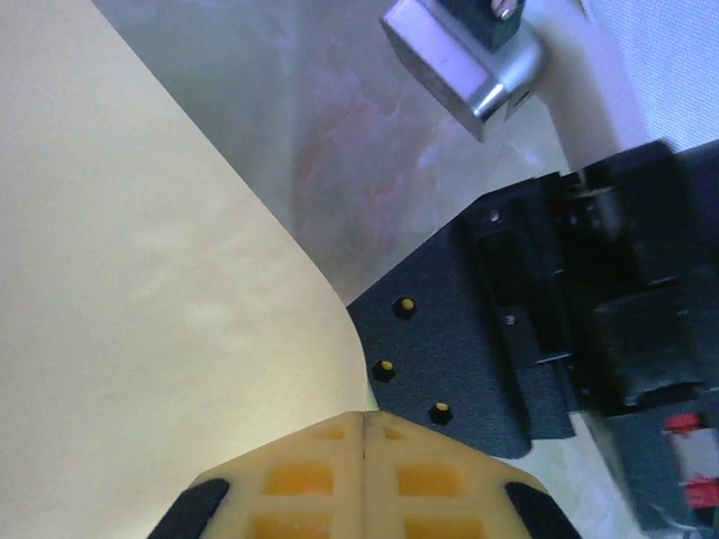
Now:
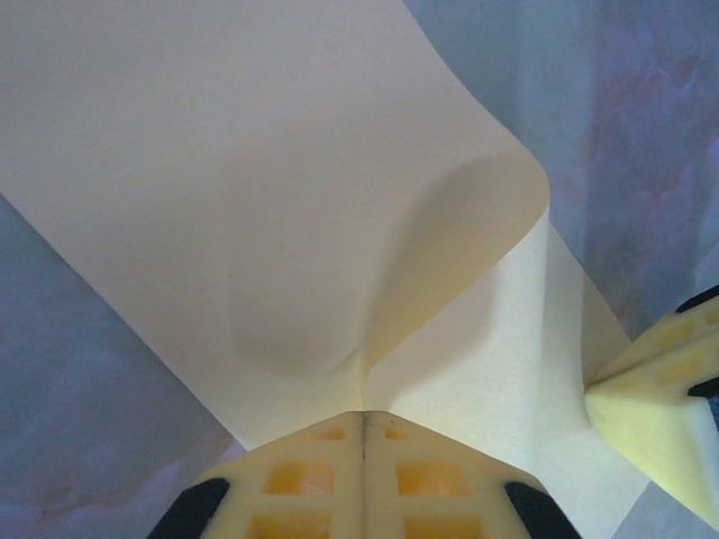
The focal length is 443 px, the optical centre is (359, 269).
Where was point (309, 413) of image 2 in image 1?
[29, 394]
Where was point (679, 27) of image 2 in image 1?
[381, 70]
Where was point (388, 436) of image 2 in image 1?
on the gripper
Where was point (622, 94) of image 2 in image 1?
[334, 121]
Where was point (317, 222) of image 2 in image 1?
[32, 232]
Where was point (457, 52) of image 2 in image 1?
[171, 91]
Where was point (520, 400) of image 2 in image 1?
[248, 369]
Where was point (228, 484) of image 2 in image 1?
on the gripper
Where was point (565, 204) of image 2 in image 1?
[283, 208]
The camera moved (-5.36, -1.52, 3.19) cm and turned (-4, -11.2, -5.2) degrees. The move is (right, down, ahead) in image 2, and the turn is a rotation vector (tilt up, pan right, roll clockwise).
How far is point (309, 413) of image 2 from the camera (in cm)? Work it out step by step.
In image 1: (29, 394)
Lens distortion: small
Without the rotation = (29, 394) rotated by (4, 11.2, 5.2) degrees = (144, 326)
Disparity in x = 144 − 309 = -165 px
Pixels from centre = 144 − 359 = -215 px
Depth = (focal length × move right − pixels from centre × move ahead) ÷ disparity = (443 × (-5.36) − (-215) × 3.19) ÷ (-165) = (-2374.48 − (-685.85)) ÷ (-165) = -1688.63 ÷ (-165) = 10.2 cm
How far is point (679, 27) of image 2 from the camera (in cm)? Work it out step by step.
In image 1: (381, 70)
Lens distortion: small
Without the rotation = (381, 70) rotated by (4, 11.2, 5.2) degrees = (493, 31)
Disparity in x = 493 − 679 = -186 px
Pixels from centre = 493 − 359 = 134 px
Depth = (focal length × move right − pixels from centre × move ahead) ÷ disparity = (443 × (-5.36) − 134 × 3.19) ÷ (-186) = (-2374.48 − 427.46) ÷ (-186) = -2801.94 ÷ (-186) = 15.1 cm
